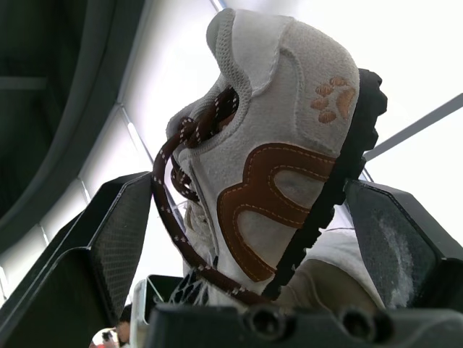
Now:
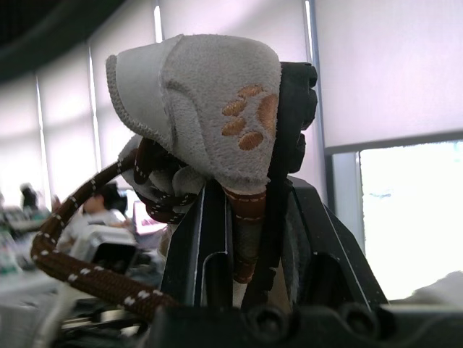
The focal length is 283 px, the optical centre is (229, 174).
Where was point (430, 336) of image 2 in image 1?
on the gripper
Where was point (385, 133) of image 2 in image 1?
hidden
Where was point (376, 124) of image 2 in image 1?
hidden
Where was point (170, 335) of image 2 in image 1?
on the gripper
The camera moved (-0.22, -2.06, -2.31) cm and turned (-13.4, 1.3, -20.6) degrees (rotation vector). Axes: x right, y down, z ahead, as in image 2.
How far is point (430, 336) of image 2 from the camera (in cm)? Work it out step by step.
Match in image 1: it moves with the camera, so can't triangulate
Depth by eye ≈ 4.6 cm
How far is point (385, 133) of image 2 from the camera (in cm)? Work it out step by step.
Match in image 1: hidden, so can't triangulate
Depth by eye ≈ 99.9 cm
